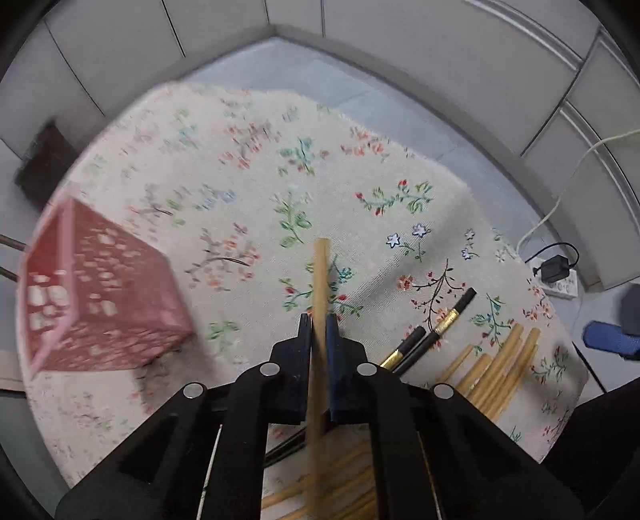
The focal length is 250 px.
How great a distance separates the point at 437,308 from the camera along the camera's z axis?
14.9cm

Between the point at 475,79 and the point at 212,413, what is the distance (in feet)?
2.25

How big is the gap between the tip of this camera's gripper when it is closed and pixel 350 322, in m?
0.02

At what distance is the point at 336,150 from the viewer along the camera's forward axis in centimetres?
19.0

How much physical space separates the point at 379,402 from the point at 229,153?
0.689 feet

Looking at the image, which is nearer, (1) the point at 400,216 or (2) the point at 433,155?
(1) the point at 400,216

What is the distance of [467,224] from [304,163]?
0.450ft

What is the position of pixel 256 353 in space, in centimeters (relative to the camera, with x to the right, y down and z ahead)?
(-4.0, 5.8, 14.4)

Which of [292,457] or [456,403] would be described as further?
[292,457]

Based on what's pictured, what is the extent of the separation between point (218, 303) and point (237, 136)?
0.15 meters

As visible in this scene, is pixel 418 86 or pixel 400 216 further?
pixel 418 86

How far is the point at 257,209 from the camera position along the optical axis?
0.18m

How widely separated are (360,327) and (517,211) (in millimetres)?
586

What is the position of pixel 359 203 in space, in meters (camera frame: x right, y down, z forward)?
(0.029, -0.042, 0.173)

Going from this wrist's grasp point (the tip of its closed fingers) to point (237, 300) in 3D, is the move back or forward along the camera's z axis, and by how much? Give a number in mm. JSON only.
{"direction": "forward", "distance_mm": 25}

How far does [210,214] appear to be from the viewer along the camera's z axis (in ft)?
0.58

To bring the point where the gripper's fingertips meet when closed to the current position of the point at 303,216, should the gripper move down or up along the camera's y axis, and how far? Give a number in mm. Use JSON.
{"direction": "up", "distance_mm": 67}

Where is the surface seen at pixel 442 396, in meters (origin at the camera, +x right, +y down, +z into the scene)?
(0.040, 0.045, 0.065)

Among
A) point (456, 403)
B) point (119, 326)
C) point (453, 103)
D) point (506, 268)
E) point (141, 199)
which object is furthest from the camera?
point (453, 103)

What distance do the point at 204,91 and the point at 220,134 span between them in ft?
0.36

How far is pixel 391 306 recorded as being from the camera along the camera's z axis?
0.15 m

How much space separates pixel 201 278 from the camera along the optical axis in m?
0.16

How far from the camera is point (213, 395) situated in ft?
0.23

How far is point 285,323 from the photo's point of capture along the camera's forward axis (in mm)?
149

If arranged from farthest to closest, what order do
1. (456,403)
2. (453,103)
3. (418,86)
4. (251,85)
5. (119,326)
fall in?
(251,85), (418,86), (453,103), (119,326), (456,403)

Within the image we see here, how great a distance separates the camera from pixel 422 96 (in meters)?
0.56

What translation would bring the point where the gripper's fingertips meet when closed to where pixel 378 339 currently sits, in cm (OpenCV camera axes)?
(3.6, 1.4, 1.4)
